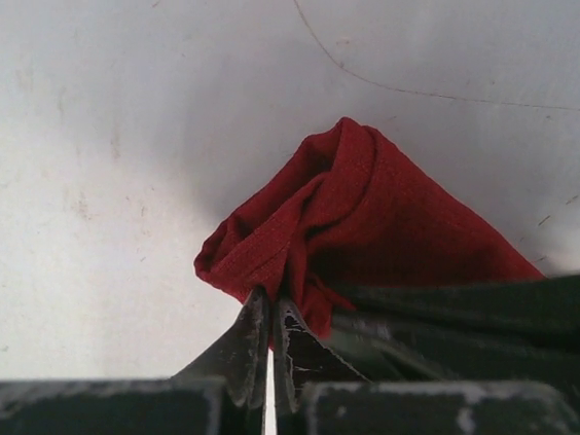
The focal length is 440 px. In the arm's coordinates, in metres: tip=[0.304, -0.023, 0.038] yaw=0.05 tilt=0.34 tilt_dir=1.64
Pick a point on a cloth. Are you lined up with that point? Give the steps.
Cloth: at (352, 220)
Going straight down, the gripper lands at: (276, 255)
Gap right in the image ≈ 0.025 m
Gap up in the image ≈ 0.030 m
Image right, in the arm's axes = (cos(yaw), sin(yaw)) = (cos(0.05), sin(0.05)) = (0.999, 0.050)
Image up, in the arm's axes = (-sin(yaw), cos(yaw)) = (-0.050, 0.999)
Move = gap right * image right + gap up * image up = 0.025 * (0.999, 0.050) + 0.030 * (-0.050, 0.999) = (0.023, 0.031) m
New position = tip + move = (0.304, -0.023) + (0.023, 0.031) = (0.327, 0.008) m
Length of the move = sqrt(0.023^2 + 0.031^2) = 0.039 m
Lined up (within 0.02 m)? 0.039 >= 0.02, so no
